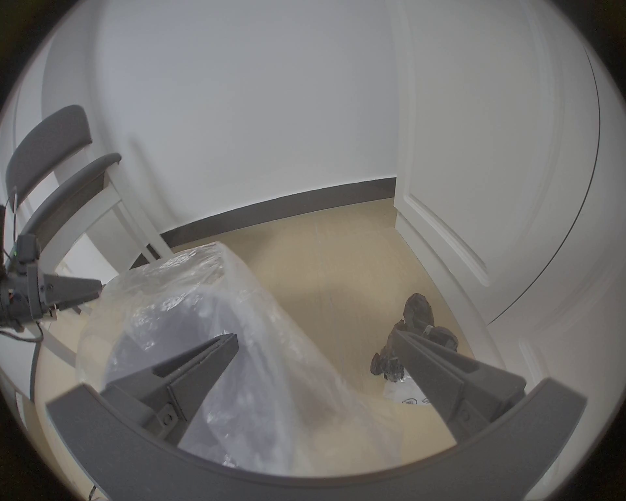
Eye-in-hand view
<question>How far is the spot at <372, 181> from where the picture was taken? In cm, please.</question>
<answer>62.0 cm</answer>
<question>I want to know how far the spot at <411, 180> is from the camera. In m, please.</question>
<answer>0.352 m</answer>
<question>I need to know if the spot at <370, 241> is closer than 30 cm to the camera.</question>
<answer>no</answer>
